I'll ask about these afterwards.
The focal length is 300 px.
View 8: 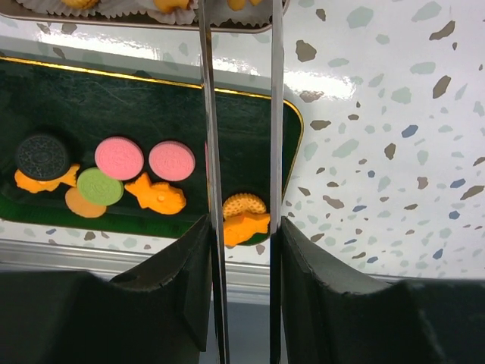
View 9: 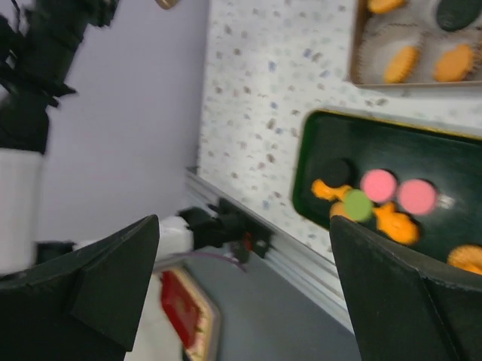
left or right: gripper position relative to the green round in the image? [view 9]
left
